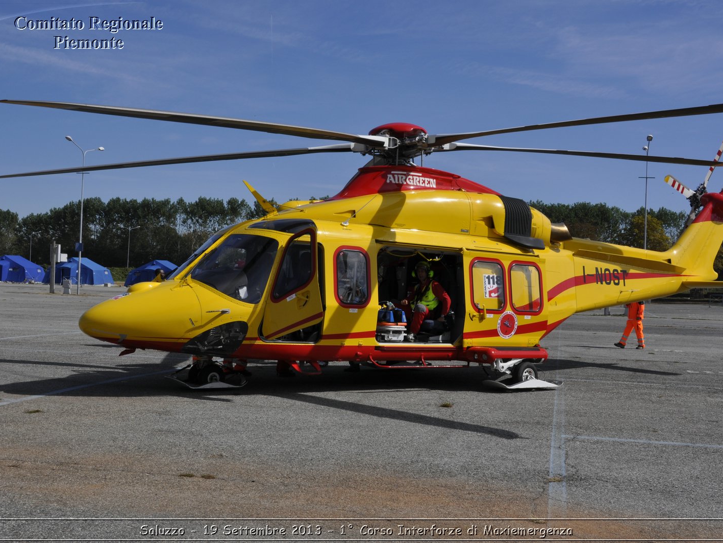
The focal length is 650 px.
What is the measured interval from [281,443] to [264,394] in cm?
270

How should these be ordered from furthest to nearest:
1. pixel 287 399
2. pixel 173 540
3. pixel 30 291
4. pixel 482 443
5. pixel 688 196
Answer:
pixel 30 291, pixel 688 196, pixel 287 399, pixel 482 443, pixel 173 540

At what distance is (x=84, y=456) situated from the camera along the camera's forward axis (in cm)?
544

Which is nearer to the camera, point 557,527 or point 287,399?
point 557,527

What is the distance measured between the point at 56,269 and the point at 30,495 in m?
76.7

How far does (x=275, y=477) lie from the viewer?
5074mm

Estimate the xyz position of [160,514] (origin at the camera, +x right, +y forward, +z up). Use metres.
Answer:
(-1.28, 4.17, -1.55)

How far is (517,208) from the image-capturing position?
1088 cm

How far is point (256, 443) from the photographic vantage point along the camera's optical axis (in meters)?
6.12

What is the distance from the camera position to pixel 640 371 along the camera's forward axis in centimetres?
1265

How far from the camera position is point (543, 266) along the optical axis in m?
11.0

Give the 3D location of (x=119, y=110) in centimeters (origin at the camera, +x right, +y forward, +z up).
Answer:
(-246, 663, 164)

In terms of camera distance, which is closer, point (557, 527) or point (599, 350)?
point (557, 527)

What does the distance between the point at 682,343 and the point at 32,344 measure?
56.6 ft

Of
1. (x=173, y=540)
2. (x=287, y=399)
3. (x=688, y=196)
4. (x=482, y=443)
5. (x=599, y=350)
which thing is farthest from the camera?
(x=599, y=350)

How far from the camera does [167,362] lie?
1208 centimetres

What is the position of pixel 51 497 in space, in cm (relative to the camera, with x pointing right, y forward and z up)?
(-209, 439, -152)

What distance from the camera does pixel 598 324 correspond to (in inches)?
1074

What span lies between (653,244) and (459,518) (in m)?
61.5

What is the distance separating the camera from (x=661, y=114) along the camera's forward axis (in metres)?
7.26

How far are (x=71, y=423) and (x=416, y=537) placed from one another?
4.25 m

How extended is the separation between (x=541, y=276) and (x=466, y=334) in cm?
190
